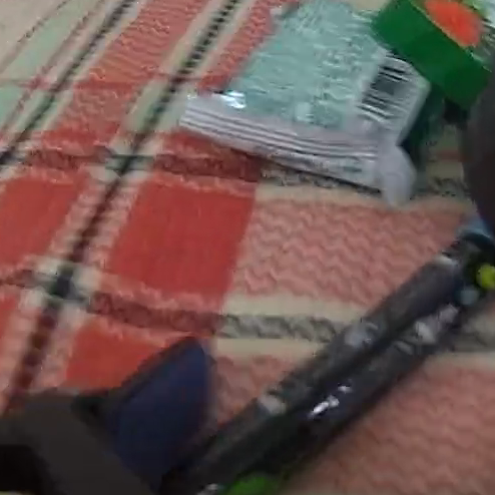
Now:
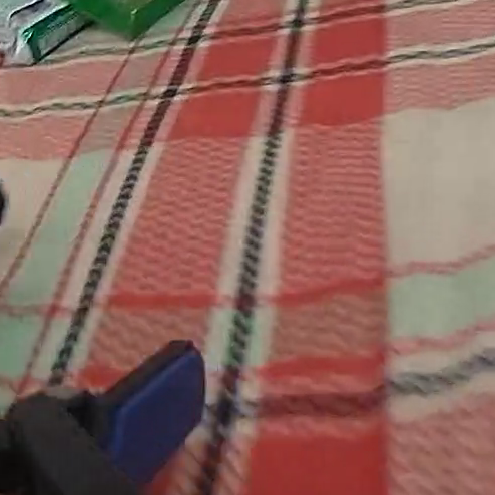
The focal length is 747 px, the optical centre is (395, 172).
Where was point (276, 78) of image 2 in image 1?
out of view
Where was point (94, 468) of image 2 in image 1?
on the gripper
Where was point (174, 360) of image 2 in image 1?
on the gripper
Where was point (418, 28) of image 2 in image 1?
out of view
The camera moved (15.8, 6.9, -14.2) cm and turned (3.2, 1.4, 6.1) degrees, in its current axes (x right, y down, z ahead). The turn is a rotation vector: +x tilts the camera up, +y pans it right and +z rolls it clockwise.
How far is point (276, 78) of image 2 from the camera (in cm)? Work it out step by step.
In image 1: out of view, so can't triangulate
Estimated depth ~ 28.7 cm
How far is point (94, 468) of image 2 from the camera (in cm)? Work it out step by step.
In image 1: it moves with the camera, so can't triangulate
Estimated depth ~ 7.1 cm
